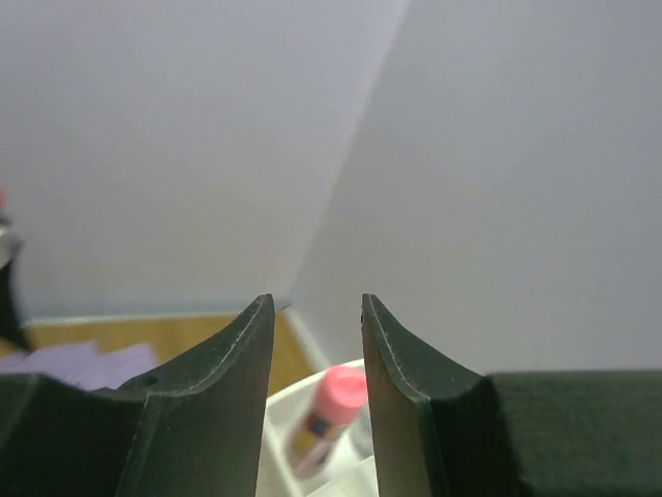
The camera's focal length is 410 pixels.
the surface at (13, 179) to the surface at (462, 186) dist: 650 mm
camera range to the surface at (363, 393): 329 mm
the surface at (421, 65) observed depth: 677 mm
which farther the surface at (204, 241) or the surface at (13, 179): the surface at (204, 241)
